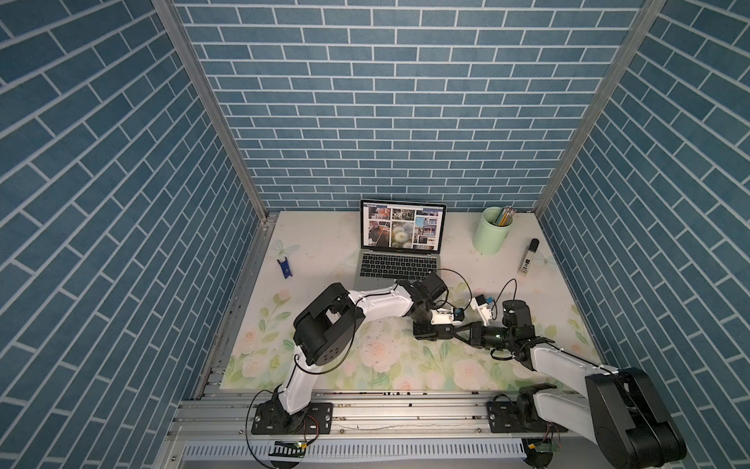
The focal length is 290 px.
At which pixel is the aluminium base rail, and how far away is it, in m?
(375, 414), 0.768 m
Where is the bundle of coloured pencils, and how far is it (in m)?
(504, 217), 1.005 m
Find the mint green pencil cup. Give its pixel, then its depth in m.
(489, 238), 1.055 m
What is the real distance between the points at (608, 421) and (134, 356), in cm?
90.9
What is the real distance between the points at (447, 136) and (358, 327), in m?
0.740
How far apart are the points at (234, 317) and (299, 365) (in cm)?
52.8
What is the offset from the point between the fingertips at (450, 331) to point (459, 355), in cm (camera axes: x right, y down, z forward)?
2.8, 7.6, 1.0
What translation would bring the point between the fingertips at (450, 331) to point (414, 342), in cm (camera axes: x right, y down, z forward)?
-10.5, 4.4, 3.3
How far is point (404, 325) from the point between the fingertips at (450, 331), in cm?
15.2
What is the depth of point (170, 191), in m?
0.736
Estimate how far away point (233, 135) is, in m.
0.983
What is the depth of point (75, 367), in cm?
51.3
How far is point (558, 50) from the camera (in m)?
0.797
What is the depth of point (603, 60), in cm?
81.9
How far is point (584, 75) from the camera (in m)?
0.850
